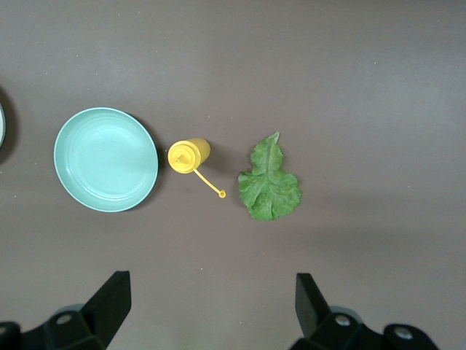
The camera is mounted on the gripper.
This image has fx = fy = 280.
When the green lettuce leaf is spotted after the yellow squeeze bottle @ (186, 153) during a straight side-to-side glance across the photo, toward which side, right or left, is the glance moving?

right

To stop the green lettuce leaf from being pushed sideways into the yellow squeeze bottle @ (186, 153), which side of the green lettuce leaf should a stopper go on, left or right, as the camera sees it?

left

